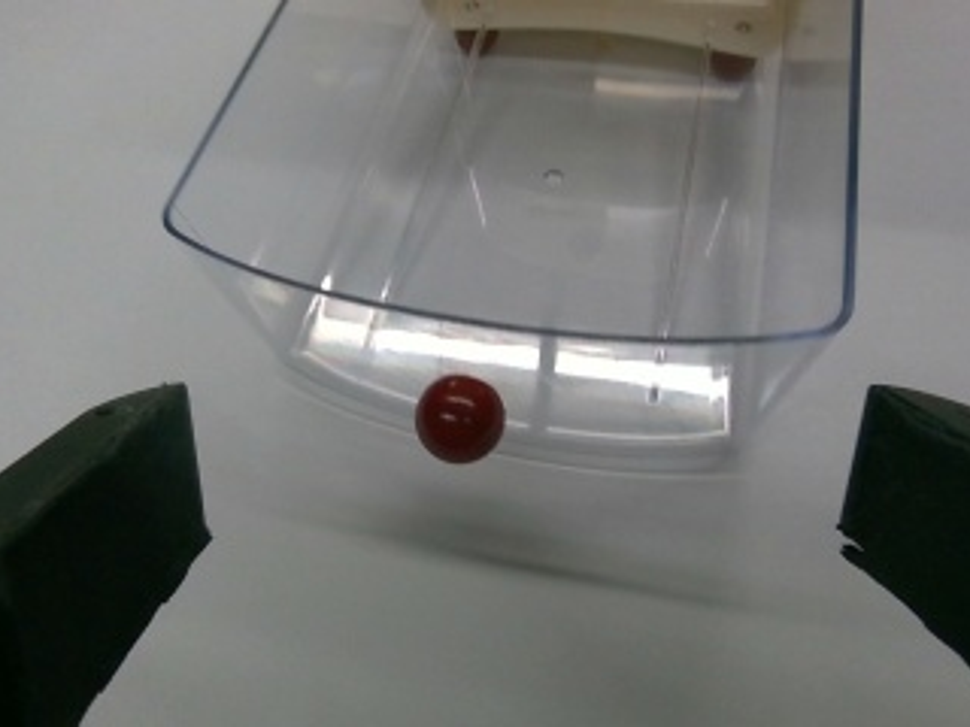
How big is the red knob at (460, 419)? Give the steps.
Physical size ≈ 1.7 cm
Edge pixels: (460, 374), (460, 464)
Size in pixels = 464 - 374 = 90 px
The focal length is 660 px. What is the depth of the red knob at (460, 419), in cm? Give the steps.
Distance = focal length · physical size / size in pixels = 660 · 1.7 / 90 = 12.5 cm
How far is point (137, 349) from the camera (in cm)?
18.8
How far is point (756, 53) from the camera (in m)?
0.226
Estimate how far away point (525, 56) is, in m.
0.247
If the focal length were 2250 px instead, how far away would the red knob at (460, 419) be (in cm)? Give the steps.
Distance = focal length · physical size / size in pixels = 2250 · 1.7 / 90 = 42.5 cm
